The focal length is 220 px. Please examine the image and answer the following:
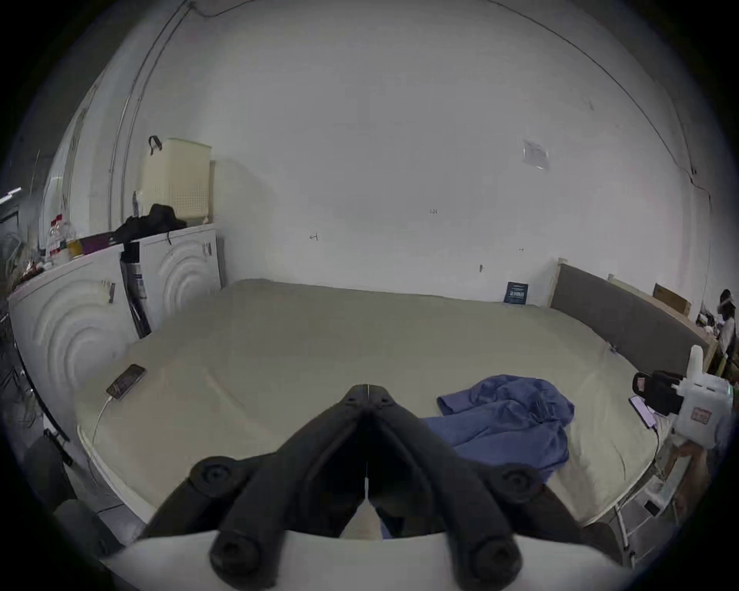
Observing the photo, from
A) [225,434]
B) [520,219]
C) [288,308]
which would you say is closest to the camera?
[225,434]

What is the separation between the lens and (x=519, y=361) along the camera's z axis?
608 millimetres

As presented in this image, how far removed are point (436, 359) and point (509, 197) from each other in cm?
108.7

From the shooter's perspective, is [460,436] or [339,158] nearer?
[460,436]

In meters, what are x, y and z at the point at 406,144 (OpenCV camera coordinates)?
(0.195, -0.818, 0.980)

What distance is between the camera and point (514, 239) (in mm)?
1130

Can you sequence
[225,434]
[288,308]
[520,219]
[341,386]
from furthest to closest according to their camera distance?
1. [520,219]
2. [288,308]
3. [341,386]
4. [225,434]

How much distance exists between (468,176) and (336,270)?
36.64 inches

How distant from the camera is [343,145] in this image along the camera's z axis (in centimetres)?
99.2

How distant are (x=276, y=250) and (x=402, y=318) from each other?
32.78 inches

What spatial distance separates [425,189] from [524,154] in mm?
733

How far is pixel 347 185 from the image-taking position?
107.2 cm

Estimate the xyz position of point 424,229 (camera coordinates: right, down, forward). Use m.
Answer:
(0.298, -0.365, 1.141)

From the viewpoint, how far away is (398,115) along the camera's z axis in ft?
3.012

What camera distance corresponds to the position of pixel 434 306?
105.8 cm

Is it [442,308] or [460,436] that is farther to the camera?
[442,308]

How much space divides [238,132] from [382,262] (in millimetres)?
1244

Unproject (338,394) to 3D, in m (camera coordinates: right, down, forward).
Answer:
(-0.072, 0.223, 0.460)

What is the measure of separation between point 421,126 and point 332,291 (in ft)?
3.427

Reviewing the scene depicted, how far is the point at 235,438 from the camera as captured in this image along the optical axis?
0.309 meters

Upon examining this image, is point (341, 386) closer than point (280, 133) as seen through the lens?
Yes

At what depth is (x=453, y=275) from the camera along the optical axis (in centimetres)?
122.3

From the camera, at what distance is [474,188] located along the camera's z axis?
3.431ft
